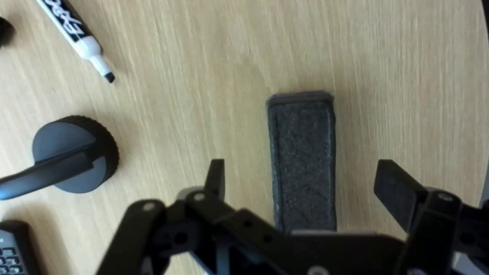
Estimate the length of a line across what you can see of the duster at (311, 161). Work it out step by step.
True size ~ 4.7 cm
Edge pixels: (271, 164), (335, 160)
Apparent size = sqrt((335 - 271)**2 + (164 - 160)**2) = 64 px
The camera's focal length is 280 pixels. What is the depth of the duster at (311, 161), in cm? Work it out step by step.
Depth = focal length * true size / apparent size = 280 * 4.7 / 64 = 20.6 cm
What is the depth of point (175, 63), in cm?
22.6
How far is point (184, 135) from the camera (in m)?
0.244
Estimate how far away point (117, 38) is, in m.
0.225
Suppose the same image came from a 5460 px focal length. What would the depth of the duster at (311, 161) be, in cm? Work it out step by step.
Depth = focal length * true size / apparent size = 5460 * 4.7 / 64 = 401.0 cm
